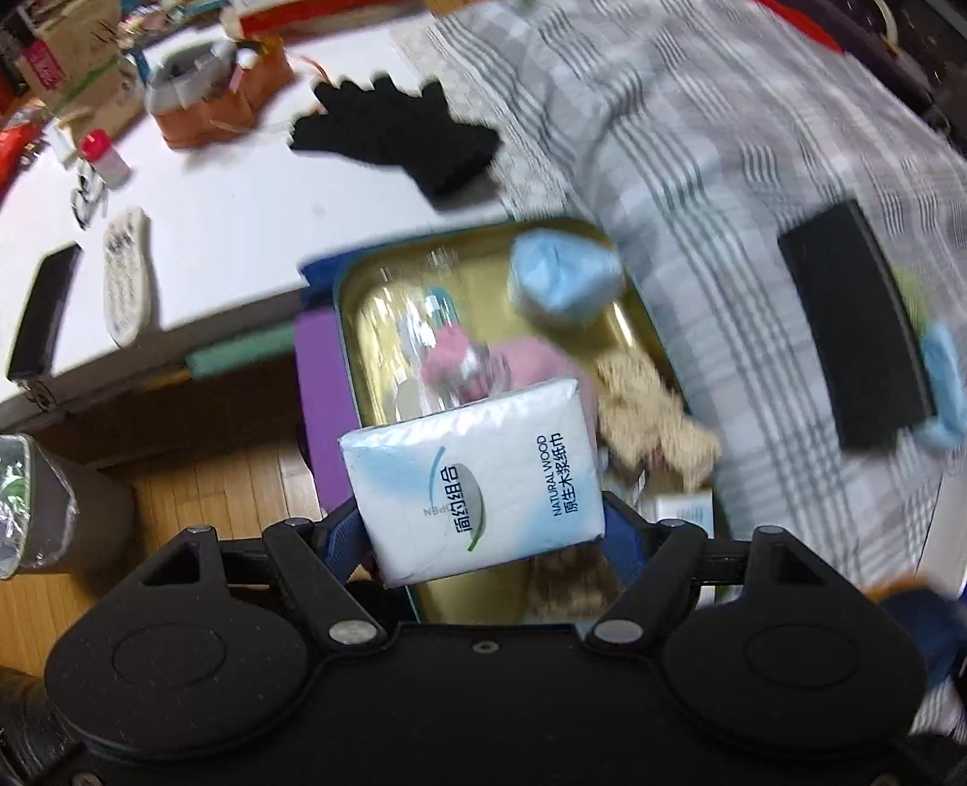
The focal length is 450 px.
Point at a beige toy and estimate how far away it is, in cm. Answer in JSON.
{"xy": [646, 427], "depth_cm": 25.7}
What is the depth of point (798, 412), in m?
0.233
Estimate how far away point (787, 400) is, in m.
0.236
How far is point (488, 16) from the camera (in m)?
0.396
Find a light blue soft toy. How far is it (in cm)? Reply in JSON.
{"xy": [565, 277], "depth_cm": 25.5}
